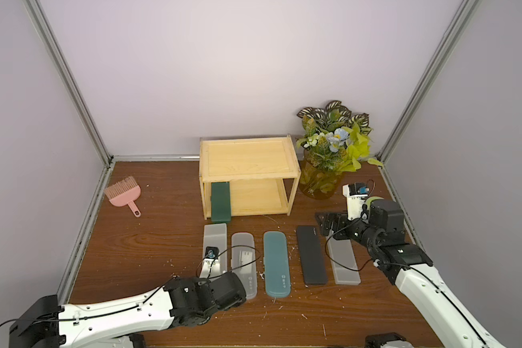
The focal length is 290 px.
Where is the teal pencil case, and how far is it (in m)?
(278, 280), 0.880 m
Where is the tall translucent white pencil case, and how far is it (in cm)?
(346, 266), 70.1 cm
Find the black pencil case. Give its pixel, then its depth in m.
(314, 263), 0.925 m
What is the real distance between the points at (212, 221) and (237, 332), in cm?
35.3
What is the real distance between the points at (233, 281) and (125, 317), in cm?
21.4
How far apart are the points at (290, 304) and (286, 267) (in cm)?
10.8
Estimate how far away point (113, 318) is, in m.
0.469
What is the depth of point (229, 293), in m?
0.578
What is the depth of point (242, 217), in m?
1.049
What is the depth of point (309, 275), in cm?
90.3
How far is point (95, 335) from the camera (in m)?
0.447
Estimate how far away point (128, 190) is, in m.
1.128
